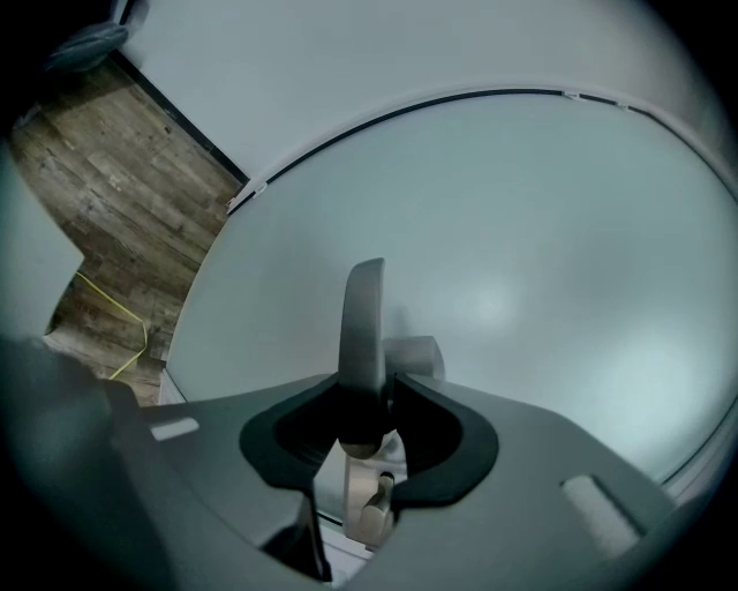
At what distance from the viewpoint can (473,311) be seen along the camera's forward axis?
0.450ft

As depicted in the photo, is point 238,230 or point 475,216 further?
point 238,230

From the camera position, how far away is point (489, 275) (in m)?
0.140

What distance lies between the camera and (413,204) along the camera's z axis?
21.6 centimetres

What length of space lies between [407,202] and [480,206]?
0.095 metres

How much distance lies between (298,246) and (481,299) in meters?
0.296

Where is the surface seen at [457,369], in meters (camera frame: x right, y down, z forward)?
(0.071, 0.063, 0.126)

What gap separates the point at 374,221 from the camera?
9.31 inches

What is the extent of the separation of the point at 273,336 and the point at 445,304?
242 millimetres

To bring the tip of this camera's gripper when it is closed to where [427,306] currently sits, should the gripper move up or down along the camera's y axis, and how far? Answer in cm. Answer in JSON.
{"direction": "up", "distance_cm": 4.0}

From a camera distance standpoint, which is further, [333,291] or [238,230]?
[238,230]

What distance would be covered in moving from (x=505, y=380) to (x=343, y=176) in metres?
0.434

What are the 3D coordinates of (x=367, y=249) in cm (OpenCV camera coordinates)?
(-0.4, -5.5, 21.9)

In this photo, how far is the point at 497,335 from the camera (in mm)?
122

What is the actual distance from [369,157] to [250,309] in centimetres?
40.9

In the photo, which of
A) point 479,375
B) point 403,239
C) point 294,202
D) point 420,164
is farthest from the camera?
point 294,202

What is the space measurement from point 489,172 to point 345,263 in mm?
241

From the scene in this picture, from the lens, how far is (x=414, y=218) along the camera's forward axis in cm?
20.5

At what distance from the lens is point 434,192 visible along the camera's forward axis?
0.690ft

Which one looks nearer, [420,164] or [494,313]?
[494,313]

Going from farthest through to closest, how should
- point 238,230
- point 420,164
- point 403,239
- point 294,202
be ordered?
point 238,230 → point 294,202 → point 420,164 → point 403,239

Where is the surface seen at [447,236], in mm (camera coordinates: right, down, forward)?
(84, -61, 174)

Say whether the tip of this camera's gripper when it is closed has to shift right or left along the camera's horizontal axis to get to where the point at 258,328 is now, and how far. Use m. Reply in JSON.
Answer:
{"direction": "left", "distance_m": 0.185}

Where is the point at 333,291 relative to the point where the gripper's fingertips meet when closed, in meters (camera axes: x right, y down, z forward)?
(-0.040, -0.055, 0.114)

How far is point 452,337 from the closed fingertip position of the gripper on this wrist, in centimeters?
8.4

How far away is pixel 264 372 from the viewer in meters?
0.226

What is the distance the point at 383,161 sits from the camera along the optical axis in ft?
0.987
